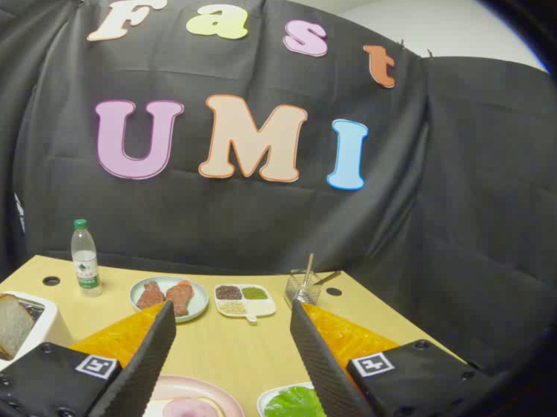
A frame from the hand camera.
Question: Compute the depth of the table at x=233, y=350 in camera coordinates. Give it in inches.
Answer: Approximately 16.1 inches

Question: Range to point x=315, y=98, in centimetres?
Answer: Approximately 88.0 centimetres

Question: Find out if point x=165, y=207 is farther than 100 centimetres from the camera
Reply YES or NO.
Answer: NO

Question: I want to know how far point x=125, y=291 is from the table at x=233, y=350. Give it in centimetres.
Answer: Approximately 34.8 centimetres

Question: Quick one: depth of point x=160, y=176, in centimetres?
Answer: Approximately 74.9 centimetres

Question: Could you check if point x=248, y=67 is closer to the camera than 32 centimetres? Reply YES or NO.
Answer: NO

